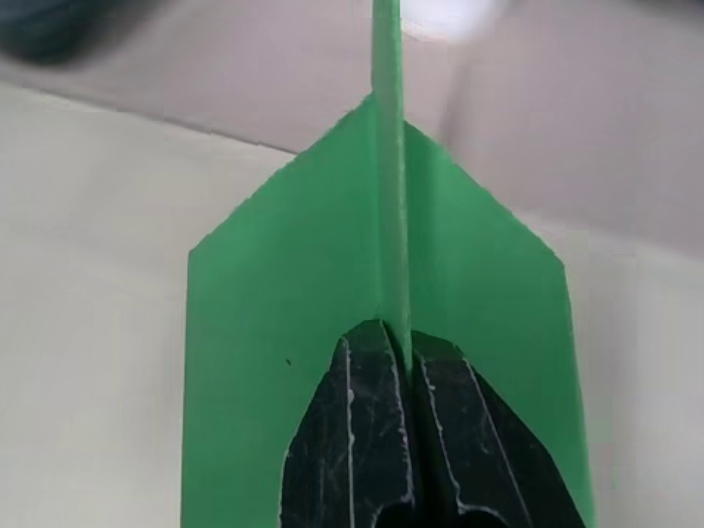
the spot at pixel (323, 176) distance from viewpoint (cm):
11.9
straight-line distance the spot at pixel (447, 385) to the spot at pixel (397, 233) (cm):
3.1
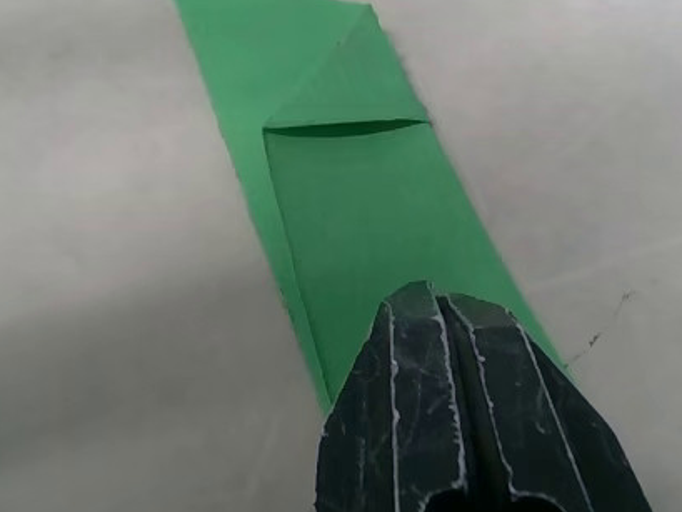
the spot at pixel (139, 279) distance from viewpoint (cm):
10.6
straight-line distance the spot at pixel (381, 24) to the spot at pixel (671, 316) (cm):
8.3
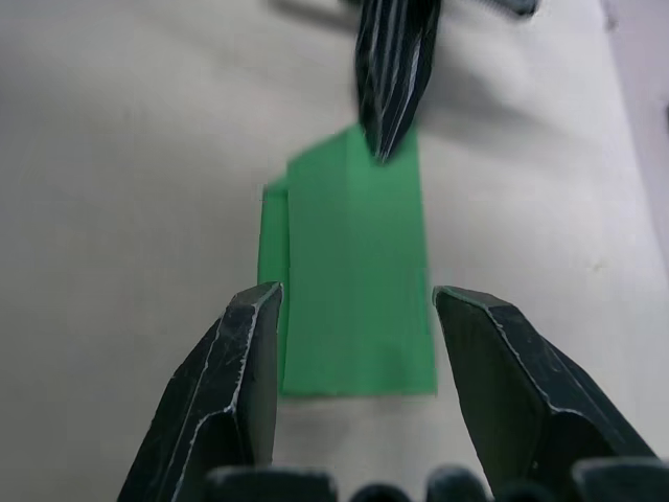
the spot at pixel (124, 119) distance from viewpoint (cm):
13.7
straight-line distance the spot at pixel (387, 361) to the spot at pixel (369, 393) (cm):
1.4
